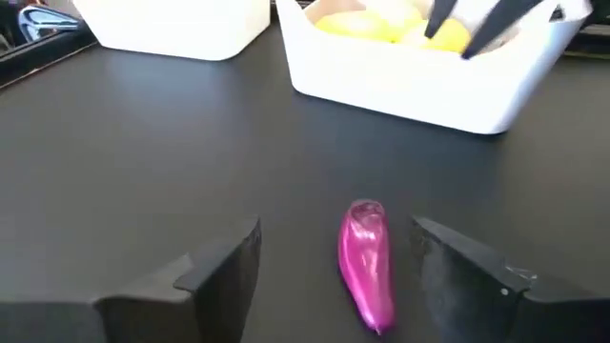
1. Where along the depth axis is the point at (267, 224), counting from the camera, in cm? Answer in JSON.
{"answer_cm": 17.8}
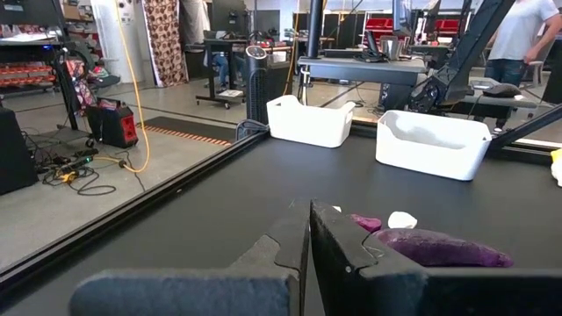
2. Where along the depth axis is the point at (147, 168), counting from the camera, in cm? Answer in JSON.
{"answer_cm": 248.0}
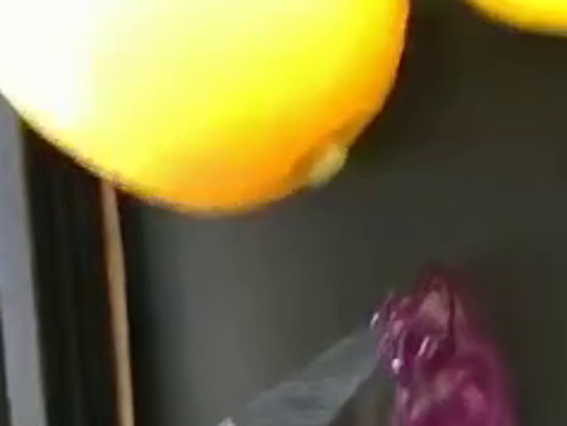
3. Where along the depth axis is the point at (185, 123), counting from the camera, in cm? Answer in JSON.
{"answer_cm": 8.8}
